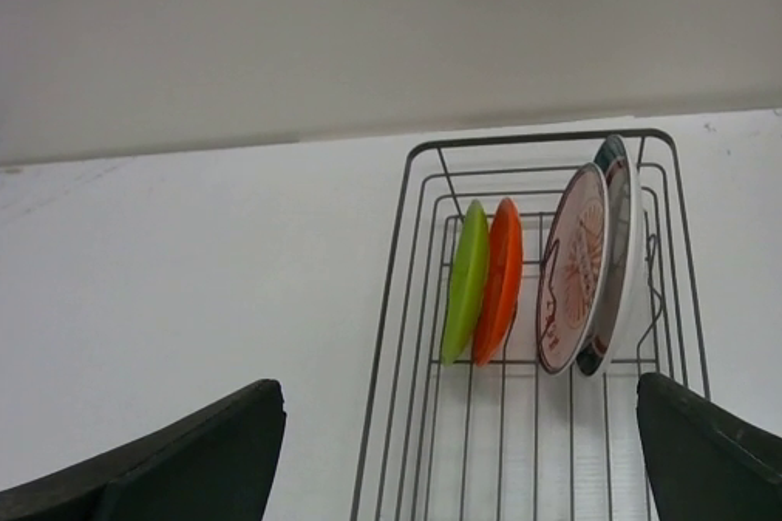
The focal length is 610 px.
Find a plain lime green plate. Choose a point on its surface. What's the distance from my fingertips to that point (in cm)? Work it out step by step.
Where the fingertips would meet: at (459, 387), depth ≈ 14.9 cm
Plain lime green plate: at (469, 274), depth ≈ 47.7 cm
Forward = object depth - fingertip depth = 47.7 - 14.9 = 32.8 cm
Right of the fingertips ≈ -0.4 cm
Down from the fingertips ≈ -4.6 cm
Distance = √(forward² + right² + down²) = √(32.8² + (-0.4)² + (-4.6)²) = 33.1 cm
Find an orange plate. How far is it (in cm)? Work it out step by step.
Position in the image: (506, 228)
Edges: (489, 359), (514, 202)
Apparent size = √((514 - 489)² + (359 - 202)²) = 159 px
Actual size ≈ 13.2 cm
Depth = focal length · actual size / apparent size = 610 · 13.2 / 159 = 50.6 cm
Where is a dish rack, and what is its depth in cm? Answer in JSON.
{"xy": [503, 497], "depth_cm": 52.2}
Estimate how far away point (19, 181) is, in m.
0.824
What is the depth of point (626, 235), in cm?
41.7
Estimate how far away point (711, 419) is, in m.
0.108
